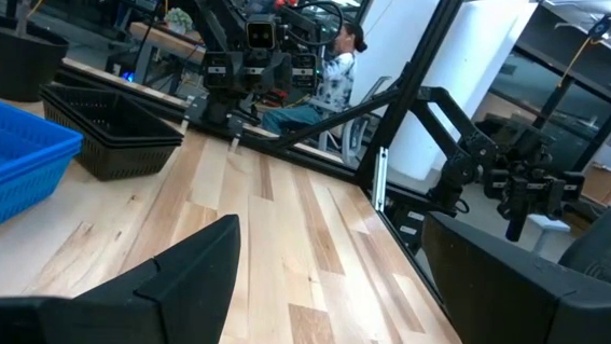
depth reading for the spot at pixel (x=5, y=232) ... 11 inches
distance from camera to the spot at pixel (x=293, y=19) ... 24 inches
closest to lens, the spot at pixel (x=602, y=70) or the spot at pixel (x=323, y=214) ... the spot at pixel (x=323, y=214)
depth reading for the spot at pixel (x=406, y=304) ... 18 inches
lens-to-spot at pixel (x=526, y=91) distance ... 112 inches
the spot at pixel (x=397, y=332) distance from viewpoint ... 16 inches
dist the spot at pixel (x=323, y=214) to the spot at pixel (x=526, y=91) ... 117 inches
point-to-point distance the spot at pixel (x=293, y=19)–the spot at pixel (x=406, y=304) ... 19 inches
